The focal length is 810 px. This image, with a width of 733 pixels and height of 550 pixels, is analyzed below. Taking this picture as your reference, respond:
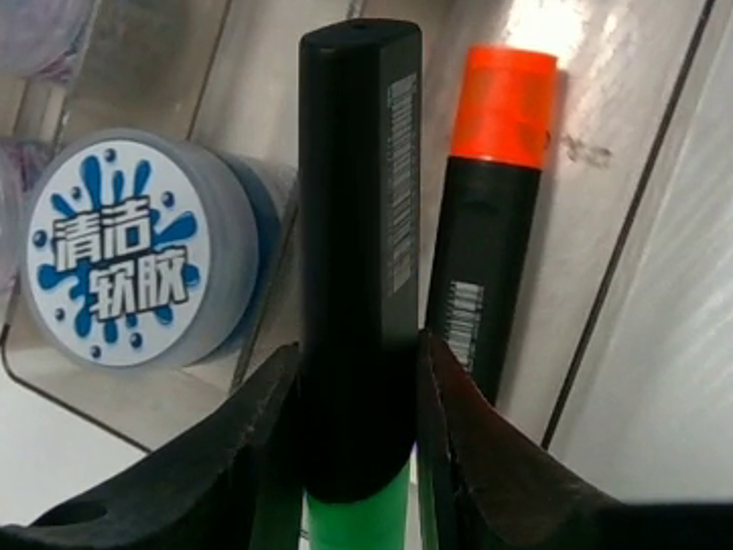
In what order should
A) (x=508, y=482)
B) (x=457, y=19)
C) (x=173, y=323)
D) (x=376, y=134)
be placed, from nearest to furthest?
(x=508, y=482) < (x=376, y=134) < (x=173, y=323) < (x=457, y=19)

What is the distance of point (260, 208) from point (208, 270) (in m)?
0.027

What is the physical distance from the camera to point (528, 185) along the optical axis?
8.77 inches

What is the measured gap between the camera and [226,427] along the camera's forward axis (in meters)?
0.103

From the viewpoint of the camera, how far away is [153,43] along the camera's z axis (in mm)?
254

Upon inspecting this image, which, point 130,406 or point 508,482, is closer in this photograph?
point 508,482

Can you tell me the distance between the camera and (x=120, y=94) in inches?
9.74

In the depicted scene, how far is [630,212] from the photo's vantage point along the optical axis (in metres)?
0.226

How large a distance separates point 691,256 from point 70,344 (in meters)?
0.169

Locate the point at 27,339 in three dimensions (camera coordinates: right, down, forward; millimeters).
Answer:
(-100, 19, 239)

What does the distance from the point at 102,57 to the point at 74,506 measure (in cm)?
18.6

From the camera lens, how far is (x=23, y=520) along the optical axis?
12.21 inches

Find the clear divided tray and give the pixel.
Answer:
(622, 70)

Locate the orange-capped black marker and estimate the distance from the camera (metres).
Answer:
[492,199], 0.222 metres

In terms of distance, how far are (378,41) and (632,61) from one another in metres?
0.141

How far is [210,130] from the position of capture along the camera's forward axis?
28.1 cm

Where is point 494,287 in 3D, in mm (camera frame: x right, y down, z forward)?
(36, 3, 225)

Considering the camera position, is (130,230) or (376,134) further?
(130,230)

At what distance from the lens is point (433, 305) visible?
0.231m

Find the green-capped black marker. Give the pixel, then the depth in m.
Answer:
(360, 275), 0.118 m
